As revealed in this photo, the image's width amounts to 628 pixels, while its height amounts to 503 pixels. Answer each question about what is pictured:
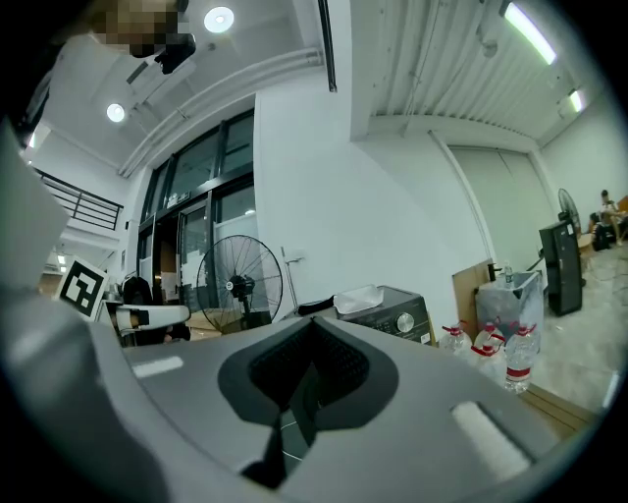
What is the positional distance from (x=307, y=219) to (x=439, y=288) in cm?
134.5

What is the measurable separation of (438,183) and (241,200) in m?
2.451

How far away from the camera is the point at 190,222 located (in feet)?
6.533

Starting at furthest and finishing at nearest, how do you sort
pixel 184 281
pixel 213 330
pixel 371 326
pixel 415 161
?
1. pixel 184 281
2. pixel 415 161
3. pixel 213 330
4. pixel 371 326

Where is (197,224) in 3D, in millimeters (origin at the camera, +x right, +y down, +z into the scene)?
(-1809, -345, 1946)

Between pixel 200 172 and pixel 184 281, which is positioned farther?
pixel 200 172

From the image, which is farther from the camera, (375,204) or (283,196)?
(283,196)

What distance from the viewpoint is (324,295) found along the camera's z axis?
3.950ft

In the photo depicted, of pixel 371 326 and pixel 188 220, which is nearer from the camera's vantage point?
pixel 371 326

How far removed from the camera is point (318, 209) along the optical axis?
1338 mm

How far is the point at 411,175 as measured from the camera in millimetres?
1267

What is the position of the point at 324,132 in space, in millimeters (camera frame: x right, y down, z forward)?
(118, -1354, 1499)

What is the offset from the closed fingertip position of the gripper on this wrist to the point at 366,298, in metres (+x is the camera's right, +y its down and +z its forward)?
(0.201, 0.139, 0.414)

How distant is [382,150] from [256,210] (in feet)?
4.857

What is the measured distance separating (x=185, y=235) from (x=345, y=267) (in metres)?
2.489

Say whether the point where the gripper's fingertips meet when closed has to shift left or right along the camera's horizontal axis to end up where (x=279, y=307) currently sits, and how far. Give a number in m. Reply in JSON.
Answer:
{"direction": "left", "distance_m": 0.295}

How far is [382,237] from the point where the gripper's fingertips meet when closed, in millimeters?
1262

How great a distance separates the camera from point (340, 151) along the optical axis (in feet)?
4.651

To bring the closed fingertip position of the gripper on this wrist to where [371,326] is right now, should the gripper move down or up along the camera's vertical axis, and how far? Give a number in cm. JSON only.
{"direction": "down", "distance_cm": 21.1}

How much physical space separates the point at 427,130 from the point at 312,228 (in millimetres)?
1969

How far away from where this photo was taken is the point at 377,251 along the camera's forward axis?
3.938ft

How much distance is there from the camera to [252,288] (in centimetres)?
109.5

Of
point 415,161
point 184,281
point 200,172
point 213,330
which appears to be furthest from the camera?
point 200,172

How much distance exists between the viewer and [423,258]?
112.6 cm

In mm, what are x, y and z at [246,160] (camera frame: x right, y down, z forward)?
(-1069, -1363, 2042)

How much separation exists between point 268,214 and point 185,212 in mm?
1830

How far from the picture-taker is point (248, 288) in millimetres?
1078
